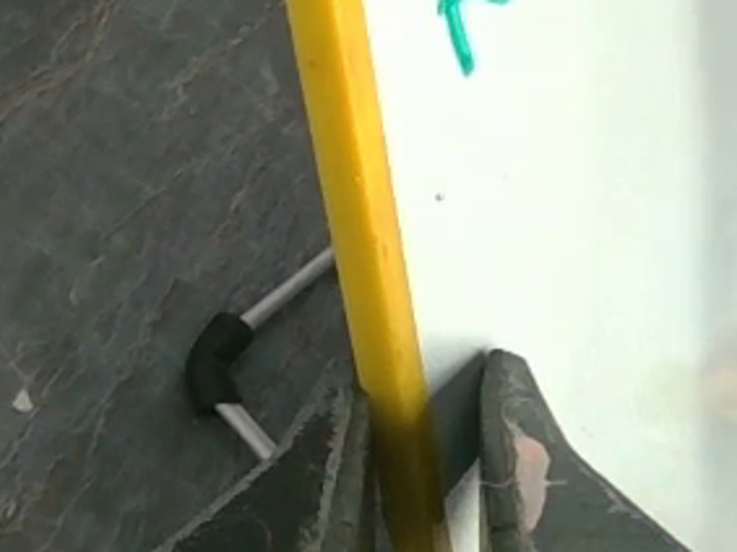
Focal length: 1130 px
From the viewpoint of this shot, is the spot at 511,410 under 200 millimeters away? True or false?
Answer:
True.
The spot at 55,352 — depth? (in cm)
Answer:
25.4 centimeters, roughly.
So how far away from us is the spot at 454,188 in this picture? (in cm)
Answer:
The camera is 13.3 centimeters from the spot at 454,188.
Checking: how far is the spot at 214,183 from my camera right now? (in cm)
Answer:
It's about 30.0 centimeters away.
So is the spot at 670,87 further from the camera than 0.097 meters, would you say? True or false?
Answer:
True.
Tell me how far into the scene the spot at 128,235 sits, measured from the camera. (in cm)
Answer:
Around 27.8 centimeters.
